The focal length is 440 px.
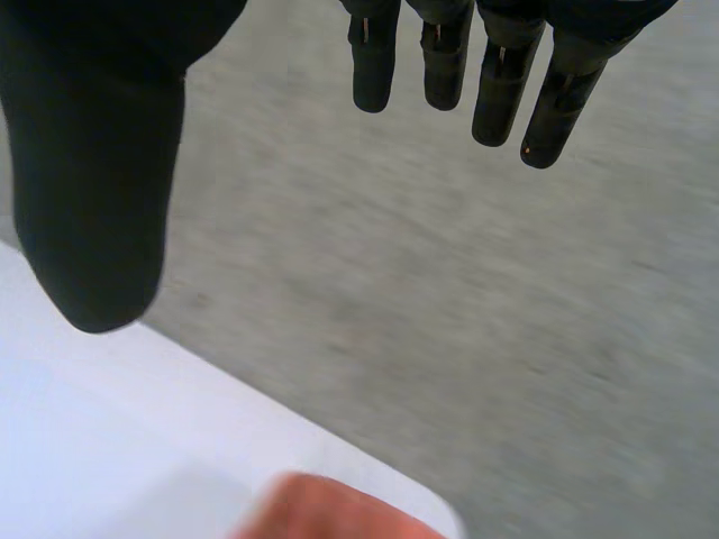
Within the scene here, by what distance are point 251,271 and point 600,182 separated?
45.1 centimetres

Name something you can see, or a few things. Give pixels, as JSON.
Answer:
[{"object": "folded orange cloth", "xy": [337, 510]}]

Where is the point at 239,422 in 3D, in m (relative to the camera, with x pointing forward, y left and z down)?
(0.524, 0.137, 0.187)

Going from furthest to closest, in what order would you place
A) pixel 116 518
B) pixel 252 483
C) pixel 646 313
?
pixel 646 313 > pixel 252 483 > pixel 116 518

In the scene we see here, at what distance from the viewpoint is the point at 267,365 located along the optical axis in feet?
2.004

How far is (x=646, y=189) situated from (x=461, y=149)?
219 mm

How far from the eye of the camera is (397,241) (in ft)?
1.853

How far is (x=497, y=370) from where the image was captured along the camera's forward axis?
22.15 inches

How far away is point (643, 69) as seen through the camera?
0.499 m

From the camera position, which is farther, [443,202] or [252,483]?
[443,202]

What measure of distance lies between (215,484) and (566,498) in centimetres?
44.3

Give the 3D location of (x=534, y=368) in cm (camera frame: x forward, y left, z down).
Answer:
(55.5, -22.5, 13.0)

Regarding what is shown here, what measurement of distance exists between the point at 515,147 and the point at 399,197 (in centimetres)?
15.0

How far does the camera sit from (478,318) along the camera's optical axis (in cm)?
56.0

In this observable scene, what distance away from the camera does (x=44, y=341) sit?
0.484 meters

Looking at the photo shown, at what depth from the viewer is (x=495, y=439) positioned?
57.3cm

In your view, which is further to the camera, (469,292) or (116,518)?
(469,292)

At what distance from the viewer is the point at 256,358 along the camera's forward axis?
612 mm
